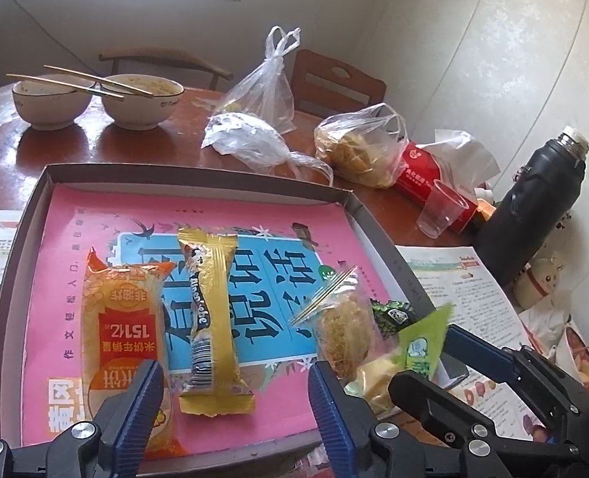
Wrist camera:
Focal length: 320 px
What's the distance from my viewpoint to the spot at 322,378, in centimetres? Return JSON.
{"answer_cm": 10.2}
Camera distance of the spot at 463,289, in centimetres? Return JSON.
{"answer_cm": 39.3}
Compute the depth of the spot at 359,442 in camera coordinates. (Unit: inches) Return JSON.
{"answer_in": 2.8}
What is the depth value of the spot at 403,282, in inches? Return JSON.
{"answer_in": 11.3}
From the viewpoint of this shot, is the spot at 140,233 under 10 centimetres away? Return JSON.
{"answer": false}
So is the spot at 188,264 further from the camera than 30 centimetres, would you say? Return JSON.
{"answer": false}
